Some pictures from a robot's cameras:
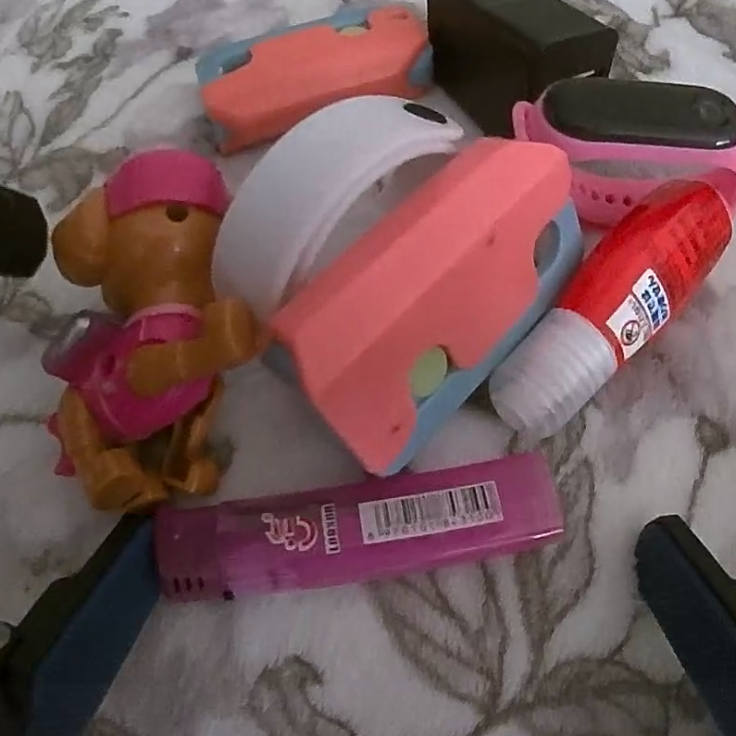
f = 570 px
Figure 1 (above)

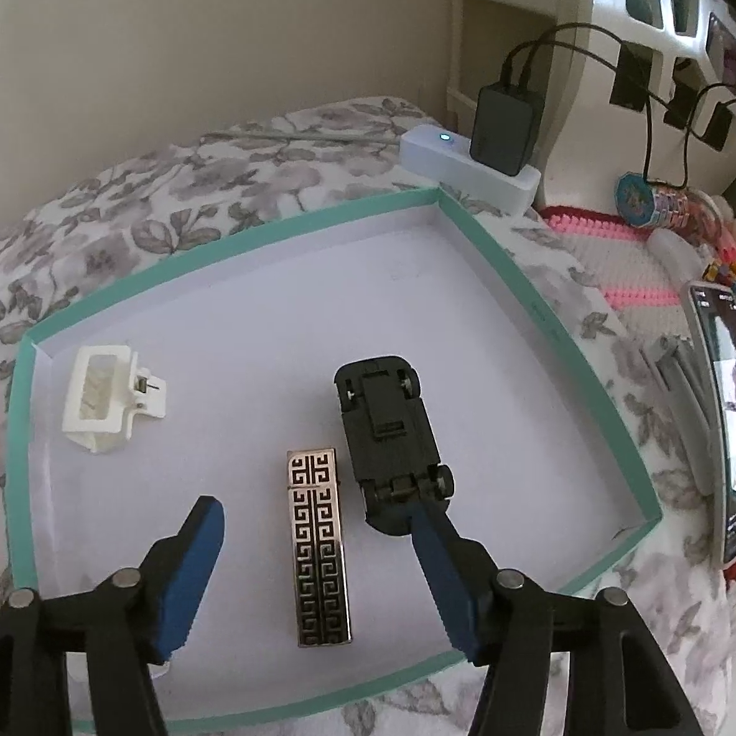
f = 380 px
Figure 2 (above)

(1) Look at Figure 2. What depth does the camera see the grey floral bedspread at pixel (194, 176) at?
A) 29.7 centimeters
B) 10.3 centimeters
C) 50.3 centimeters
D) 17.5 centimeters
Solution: A) 29.7 centimeters
